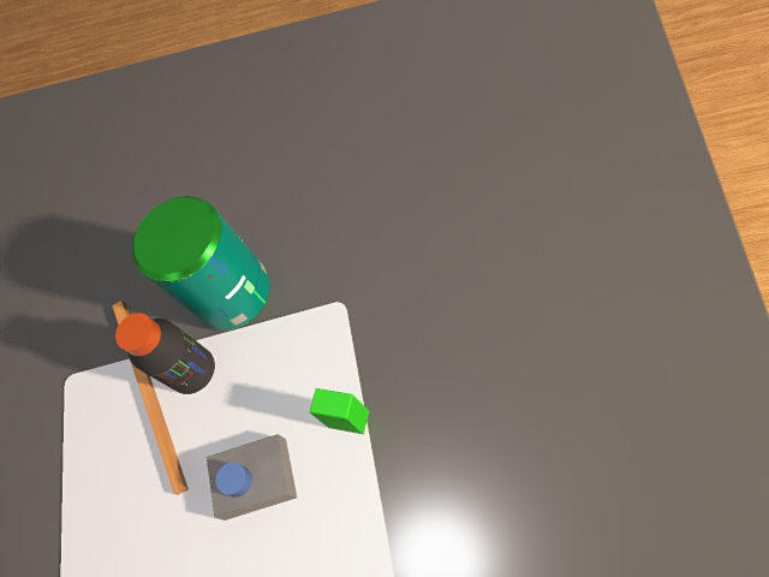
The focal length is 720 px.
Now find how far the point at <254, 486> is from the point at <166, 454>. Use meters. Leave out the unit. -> 0.090
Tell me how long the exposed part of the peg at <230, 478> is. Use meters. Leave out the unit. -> 0.013
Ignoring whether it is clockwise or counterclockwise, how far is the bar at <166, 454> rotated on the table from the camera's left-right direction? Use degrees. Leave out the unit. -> 64
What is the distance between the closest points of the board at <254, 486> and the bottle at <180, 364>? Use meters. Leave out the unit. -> 0.064
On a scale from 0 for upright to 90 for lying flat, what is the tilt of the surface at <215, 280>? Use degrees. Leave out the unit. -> 0
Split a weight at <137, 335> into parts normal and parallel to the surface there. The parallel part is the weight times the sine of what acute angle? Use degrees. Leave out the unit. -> 0
